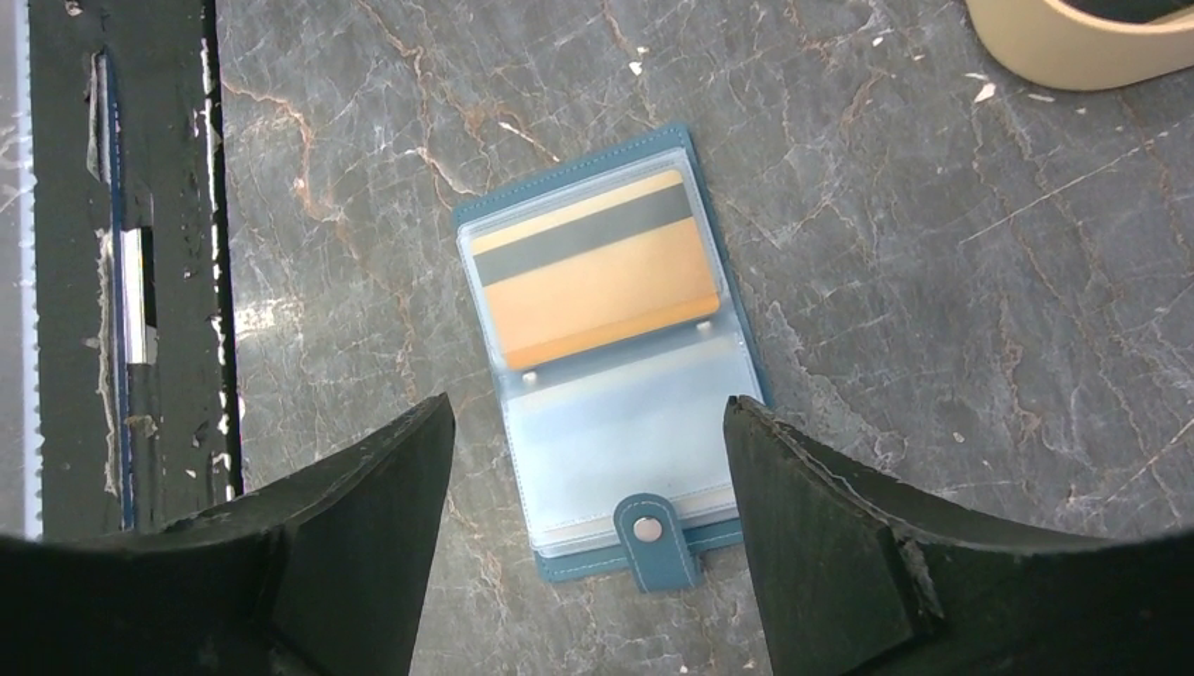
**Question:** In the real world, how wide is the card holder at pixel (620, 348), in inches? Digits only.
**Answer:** 3.9

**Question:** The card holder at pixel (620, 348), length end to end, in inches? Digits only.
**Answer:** 6.4

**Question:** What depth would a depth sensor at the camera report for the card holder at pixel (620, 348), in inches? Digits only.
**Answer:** 9.0

